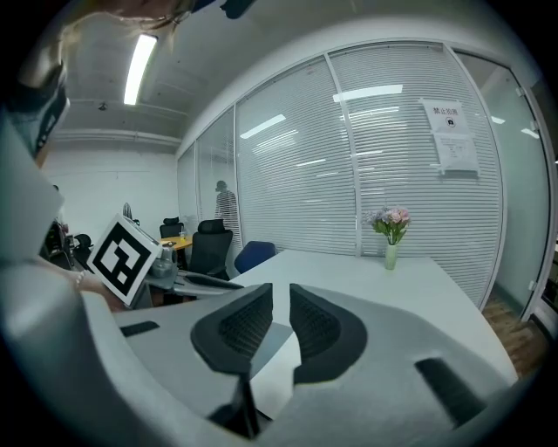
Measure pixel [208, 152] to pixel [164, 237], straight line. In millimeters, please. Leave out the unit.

1917

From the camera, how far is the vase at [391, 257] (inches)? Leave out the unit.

20.3

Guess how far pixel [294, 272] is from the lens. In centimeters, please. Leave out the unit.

65.1

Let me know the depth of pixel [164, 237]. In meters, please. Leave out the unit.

2.111

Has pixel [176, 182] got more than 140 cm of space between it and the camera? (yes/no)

Yes

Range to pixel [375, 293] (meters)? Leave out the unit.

0.388

